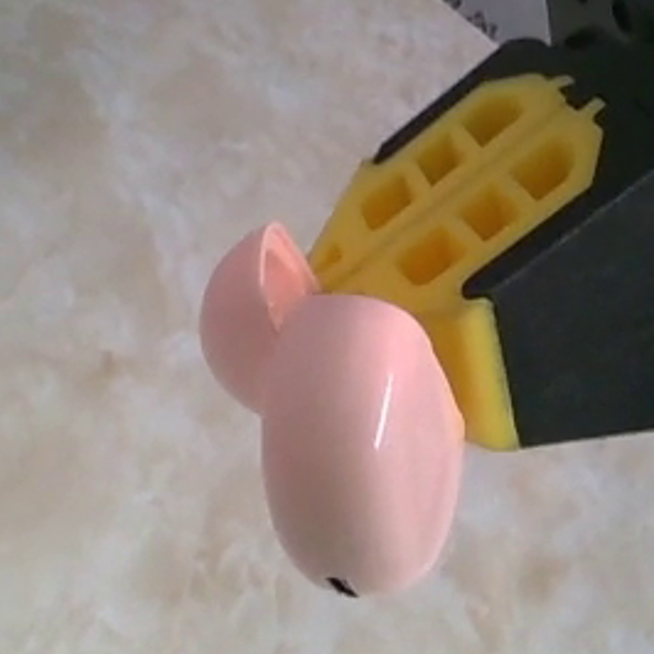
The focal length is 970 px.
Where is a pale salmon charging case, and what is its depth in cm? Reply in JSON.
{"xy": [340, 377], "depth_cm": 12.7}
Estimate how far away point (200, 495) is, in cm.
37.2
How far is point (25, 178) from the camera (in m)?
0.412
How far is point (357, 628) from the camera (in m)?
0.373
